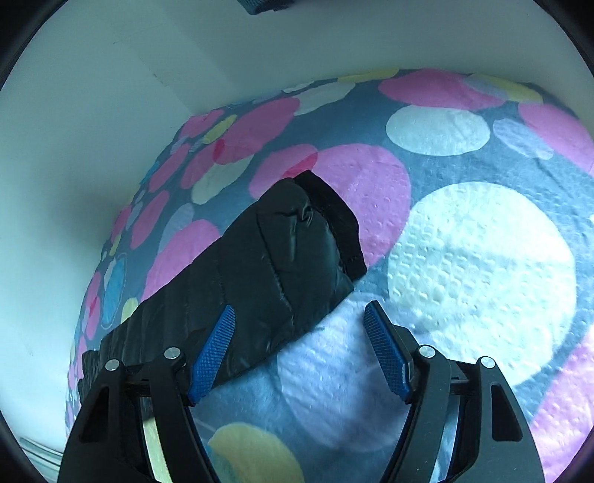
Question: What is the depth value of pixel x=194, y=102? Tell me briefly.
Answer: Looking through the camera, pixel x=194, y=102 is about 563mm away.

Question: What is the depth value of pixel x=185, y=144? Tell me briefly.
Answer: Looking through the camera, pixel x=185, y=144 is about 475mm away.

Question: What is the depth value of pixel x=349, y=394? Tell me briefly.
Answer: Looking through the camera, pixel x=349, y=394 is about 99mm away.

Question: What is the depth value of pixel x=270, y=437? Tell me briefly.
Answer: Looking through the camera, pixel x=270, y=437 is about 101mm away.

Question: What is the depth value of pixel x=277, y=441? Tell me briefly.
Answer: Looking through the camera, pixel x=277, y=441 is about 98mm away.

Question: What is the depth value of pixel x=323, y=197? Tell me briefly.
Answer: Looking through the camera, pixel x=323, y=197 is about 149mm away.

